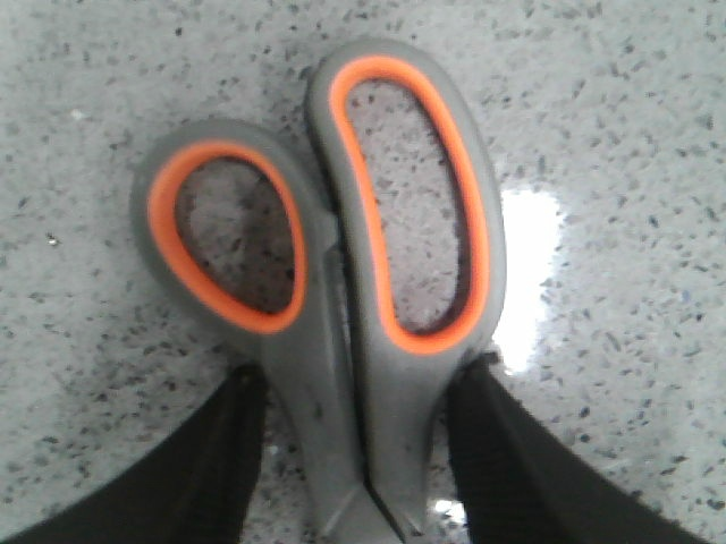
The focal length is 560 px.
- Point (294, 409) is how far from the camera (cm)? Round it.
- approximately 12 centimetres
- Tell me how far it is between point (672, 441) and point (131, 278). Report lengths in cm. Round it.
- approximately 13 centimetres
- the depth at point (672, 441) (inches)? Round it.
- approximately 5 inches
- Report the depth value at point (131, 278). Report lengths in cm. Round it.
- approximately 13 centimetres
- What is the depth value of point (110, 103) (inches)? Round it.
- approximately 5 inches
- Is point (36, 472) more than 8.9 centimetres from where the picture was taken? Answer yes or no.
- yes
